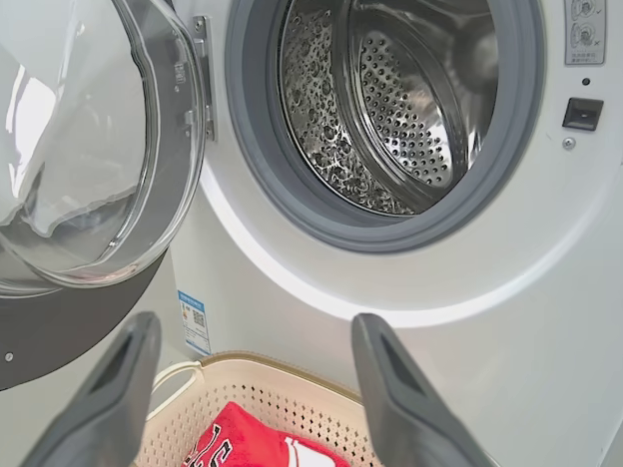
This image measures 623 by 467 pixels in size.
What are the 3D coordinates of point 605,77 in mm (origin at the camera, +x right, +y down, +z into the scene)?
(185, -97, 362)

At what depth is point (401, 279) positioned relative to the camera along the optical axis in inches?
19.44

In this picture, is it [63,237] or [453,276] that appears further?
[453,276]

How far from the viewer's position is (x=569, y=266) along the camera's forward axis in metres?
0.391

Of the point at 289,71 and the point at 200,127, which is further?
the point at 289,71

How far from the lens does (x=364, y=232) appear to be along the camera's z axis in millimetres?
502

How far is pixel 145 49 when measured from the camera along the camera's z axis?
399 mm

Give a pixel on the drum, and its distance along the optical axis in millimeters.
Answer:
[386,75], 684 millimeters

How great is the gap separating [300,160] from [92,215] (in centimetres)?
28.2

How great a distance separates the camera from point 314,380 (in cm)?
54.3

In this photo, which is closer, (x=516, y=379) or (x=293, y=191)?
(x=516, y=379)

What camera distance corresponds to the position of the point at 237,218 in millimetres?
591

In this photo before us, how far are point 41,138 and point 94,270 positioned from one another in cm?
9.7

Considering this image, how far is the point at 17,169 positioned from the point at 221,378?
35.2 cm

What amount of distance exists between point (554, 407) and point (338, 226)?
0.253 metres

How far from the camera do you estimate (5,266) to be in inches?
11.92

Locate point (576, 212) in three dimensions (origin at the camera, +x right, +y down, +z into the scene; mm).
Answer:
(187, -13, 388)

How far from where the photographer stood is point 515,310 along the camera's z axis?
422 mm
